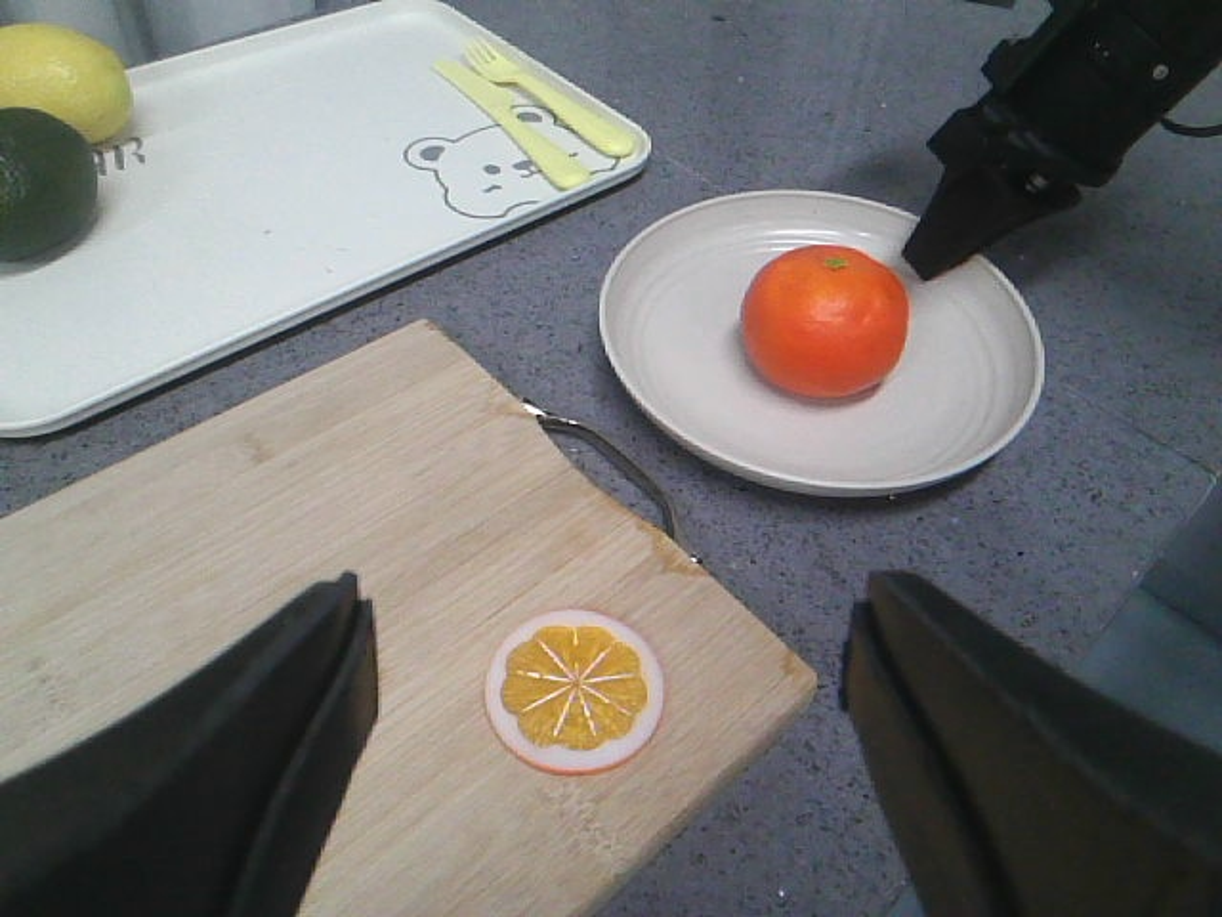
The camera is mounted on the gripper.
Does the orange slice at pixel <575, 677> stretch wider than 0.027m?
yes
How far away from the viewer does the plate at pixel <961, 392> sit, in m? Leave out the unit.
0.433
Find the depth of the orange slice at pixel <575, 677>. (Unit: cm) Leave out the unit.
31.1
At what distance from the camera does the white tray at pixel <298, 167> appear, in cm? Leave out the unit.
53.9
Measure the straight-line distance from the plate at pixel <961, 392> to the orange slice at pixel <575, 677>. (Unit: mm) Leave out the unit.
233
